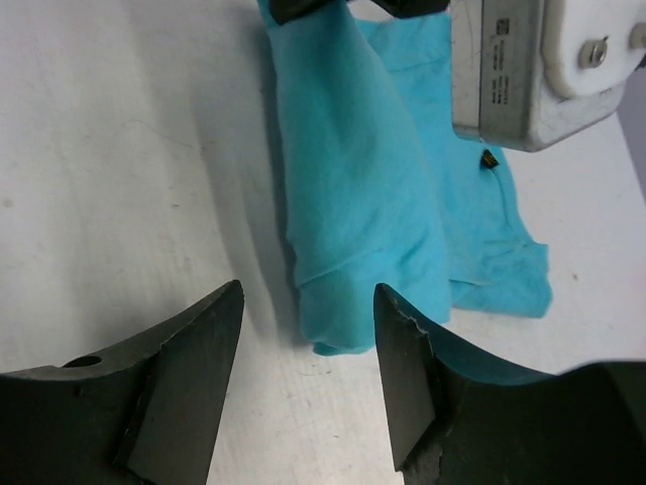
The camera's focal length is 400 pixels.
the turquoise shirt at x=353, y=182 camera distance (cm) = 18.4
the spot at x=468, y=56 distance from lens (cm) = 9.8
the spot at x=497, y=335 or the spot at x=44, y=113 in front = spot at x=44, y=113
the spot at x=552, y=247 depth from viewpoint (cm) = 36.9
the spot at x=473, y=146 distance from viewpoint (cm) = 30.5
